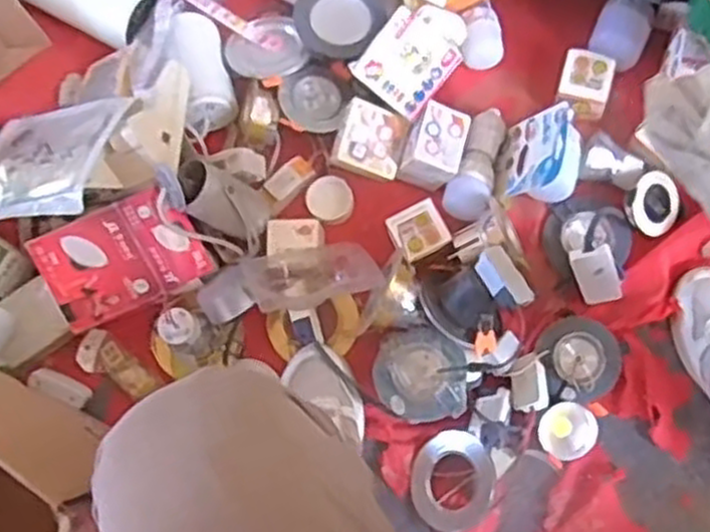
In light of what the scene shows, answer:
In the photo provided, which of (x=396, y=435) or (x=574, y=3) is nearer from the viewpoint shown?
(x=396, y=435)

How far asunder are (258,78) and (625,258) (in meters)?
0.439

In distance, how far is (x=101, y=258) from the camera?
0.828 metres

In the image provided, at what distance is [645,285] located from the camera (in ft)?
2.689

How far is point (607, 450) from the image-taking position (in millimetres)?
774

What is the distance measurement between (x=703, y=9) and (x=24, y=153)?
0.683 m

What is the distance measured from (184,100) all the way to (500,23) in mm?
361

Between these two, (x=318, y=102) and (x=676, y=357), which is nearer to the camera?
(x=676, y=357)

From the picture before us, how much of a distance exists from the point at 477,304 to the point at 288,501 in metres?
0.447

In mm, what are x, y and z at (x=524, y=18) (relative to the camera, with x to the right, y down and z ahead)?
(197, -277, 911)

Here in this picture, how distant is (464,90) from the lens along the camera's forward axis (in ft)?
2.999

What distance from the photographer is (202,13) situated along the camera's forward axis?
93.0 centimetres

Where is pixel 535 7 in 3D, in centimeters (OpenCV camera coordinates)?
(20.9, -28.8, 90.7)

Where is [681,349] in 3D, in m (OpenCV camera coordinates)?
(0.348, 0.089, 0.797)

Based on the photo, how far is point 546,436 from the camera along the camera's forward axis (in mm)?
776

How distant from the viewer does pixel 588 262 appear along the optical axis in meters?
0.775

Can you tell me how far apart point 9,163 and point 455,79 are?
1.572 ft

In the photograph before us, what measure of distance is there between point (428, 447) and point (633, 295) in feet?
0.900

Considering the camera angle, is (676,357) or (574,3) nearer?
(676,357)

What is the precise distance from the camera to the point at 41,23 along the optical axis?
988 mm

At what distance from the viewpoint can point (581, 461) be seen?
0.775 meters
